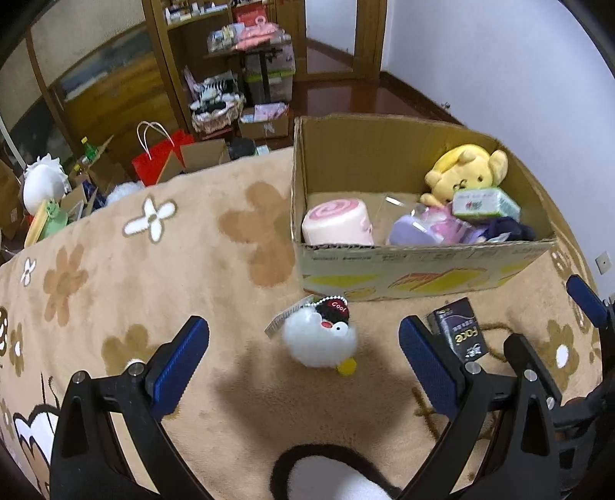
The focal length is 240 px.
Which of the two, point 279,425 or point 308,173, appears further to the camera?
point 308,173

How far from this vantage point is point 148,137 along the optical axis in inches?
37.97

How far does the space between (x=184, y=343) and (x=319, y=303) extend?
0.132m

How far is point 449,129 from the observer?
0.629 feet

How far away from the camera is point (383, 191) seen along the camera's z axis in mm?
280

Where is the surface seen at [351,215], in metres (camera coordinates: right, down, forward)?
(0.035, -0.026, 0.170)

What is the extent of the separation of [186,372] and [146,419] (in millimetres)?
37

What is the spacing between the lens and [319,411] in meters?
0.169

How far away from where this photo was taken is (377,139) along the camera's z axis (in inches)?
8.41

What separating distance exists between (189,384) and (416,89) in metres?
1.984

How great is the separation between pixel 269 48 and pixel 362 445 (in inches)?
47.52

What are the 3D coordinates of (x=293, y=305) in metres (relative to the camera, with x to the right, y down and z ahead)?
(-0.009, 0.051, 0.220)

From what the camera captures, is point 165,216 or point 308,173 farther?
point 165,216

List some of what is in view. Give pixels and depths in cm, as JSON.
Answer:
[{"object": "plush tan blanket", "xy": [162, 277], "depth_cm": 24.1}, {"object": "floor", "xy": [346, 96], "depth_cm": 139.9}, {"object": "red paper bag", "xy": [160, 156], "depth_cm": 62.4}]

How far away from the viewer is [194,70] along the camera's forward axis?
0.901 metres

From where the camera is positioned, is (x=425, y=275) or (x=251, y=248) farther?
(x=251, y=248)

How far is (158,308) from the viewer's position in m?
0.222

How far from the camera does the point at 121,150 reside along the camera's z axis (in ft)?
3.207
